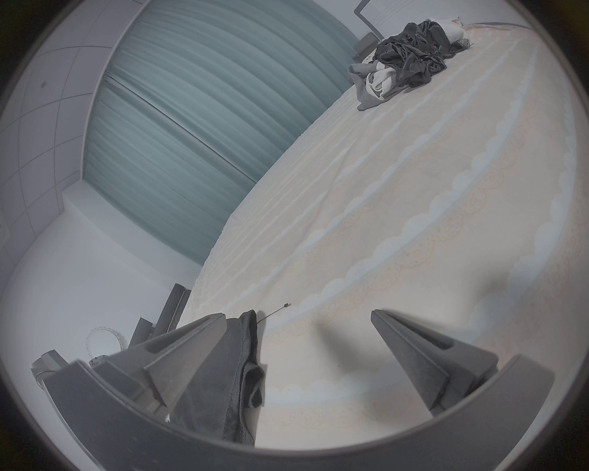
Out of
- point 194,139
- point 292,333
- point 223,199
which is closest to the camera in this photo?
point 292,333

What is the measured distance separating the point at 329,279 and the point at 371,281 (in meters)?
0.04

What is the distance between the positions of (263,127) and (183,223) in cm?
153.7

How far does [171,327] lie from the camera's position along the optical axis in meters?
1.48

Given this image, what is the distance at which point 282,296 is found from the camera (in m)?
0.18

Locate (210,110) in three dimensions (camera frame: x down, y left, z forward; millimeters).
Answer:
(-1142, 761, 1105)

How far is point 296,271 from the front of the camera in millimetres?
190

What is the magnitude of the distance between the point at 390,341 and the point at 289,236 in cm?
20.9

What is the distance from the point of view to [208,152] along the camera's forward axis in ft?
4.42

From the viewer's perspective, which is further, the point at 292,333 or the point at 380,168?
the point at 380,168

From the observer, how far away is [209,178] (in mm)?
1515

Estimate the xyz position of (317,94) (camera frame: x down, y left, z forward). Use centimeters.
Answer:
(-122.9, -20.2, 109.4)

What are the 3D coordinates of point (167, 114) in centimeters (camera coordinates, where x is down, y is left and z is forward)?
(-118.7, 123.6, 104.2)

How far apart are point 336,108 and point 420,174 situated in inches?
33.16

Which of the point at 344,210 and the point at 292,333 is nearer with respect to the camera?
the point at 292,333

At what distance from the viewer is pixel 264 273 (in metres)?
0.26

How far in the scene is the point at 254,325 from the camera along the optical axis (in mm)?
181

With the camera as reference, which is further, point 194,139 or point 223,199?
point 223,199

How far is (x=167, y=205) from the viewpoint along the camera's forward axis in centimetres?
165.3

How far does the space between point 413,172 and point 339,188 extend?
10.8 centimetres

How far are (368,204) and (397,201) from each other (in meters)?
0.03

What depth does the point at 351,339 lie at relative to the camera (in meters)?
0.10

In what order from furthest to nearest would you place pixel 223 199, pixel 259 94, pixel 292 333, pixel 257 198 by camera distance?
pixel 223 199 > pixel 259 94 > pixel 257 198 > pixel 292 333
